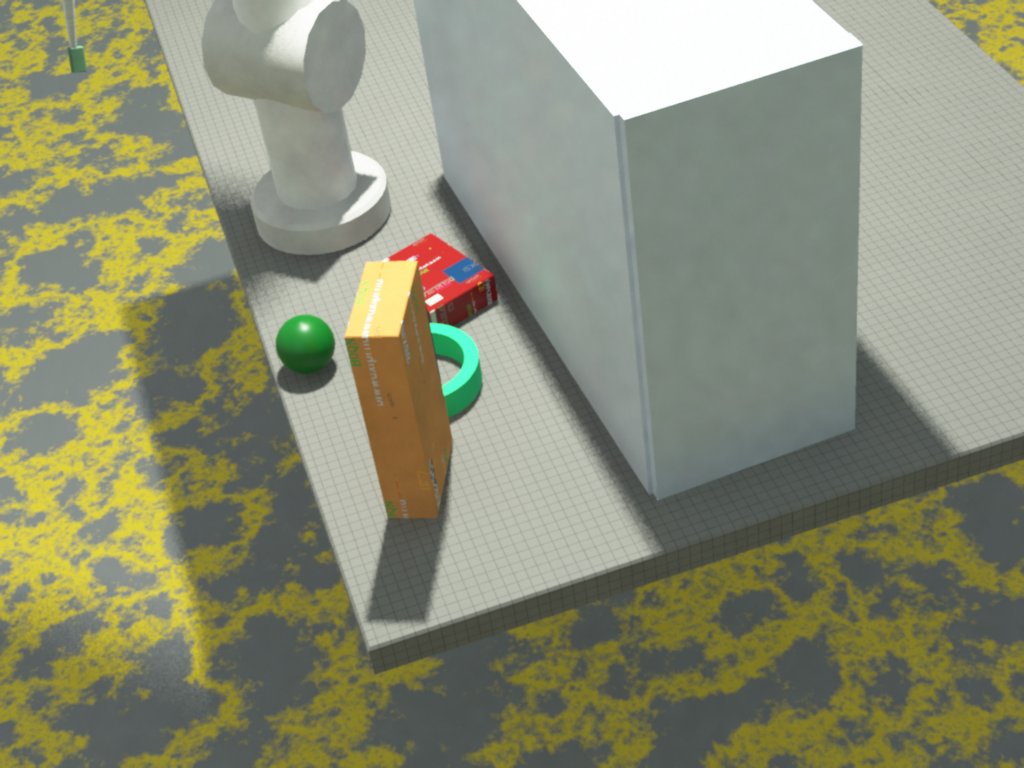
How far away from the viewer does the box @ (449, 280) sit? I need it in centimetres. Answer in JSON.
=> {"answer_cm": 145}
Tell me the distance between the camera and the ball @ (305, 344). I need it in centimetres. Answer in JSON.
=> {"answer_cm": 139}
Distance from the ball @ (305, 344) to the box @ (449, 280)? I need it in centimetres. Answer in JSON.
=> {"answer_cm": 14}
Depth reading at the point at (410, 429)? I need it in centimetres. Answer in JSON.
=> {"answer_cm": 122}
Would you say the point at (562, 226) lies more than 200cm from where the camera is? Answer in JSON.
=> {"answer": false}
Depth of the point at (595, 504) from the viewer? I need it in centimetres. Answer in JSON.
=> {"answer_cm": 127}
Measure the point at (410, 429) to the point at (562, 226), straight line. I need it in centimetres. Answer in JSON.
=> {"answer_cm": 19}
